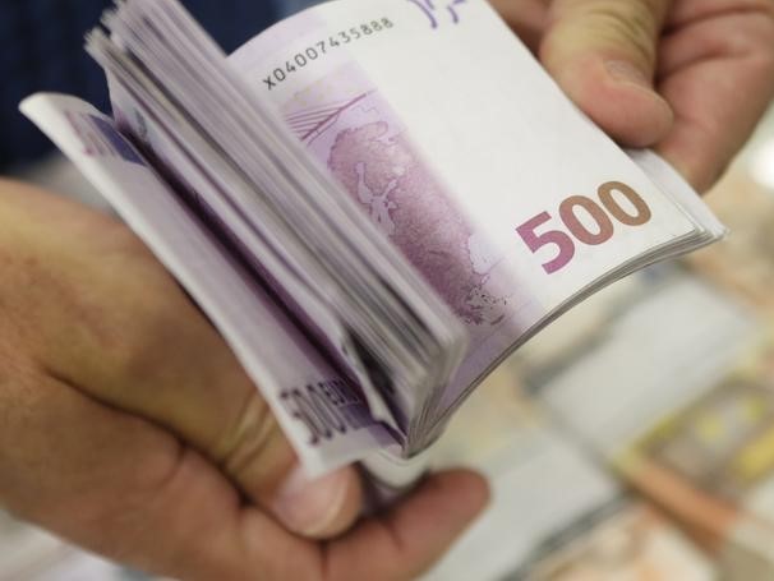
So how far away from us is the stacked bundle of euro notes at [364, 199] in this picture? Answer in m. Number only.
0.372
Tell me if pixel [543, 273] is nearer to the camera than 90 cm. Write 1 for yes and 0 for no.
1
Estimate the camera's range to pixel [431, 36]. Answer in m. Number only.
0.401
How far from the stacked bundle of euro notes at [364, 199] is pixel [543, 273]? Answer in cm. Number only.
4.3
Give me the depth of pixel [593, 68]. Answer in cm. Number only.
39.6
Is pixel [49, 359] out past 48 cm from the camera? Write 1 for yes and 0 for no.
0
